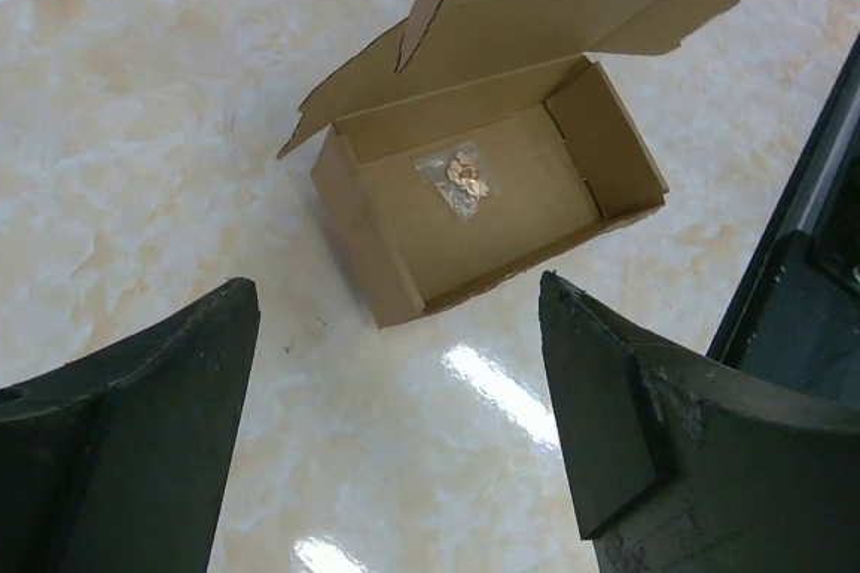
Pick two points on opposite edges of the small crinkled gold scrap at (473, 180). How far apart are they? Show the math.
True size ≈ 3.1 cm
Edges: (453, 160), (488, 195)
Size in pixels = sqrt((488 - 453)^2 + (195 - 160)^2) = 49 px
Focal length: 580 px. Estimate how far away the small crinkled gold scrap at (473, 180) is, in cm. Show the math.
Depth = focal length * true size / size in pixels = 580 * 3.1 / 49 = 36.7 cm
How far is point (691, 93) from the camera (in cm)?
44.5
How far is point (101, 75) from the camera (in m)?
0.34
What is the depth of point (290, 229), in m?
0.33
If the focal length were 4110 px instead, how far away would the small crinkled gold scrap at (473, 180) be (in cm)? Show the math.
Depth = focal length * true size / size in pixels = 4110 * 3.1 / 49 = 260.0 cm
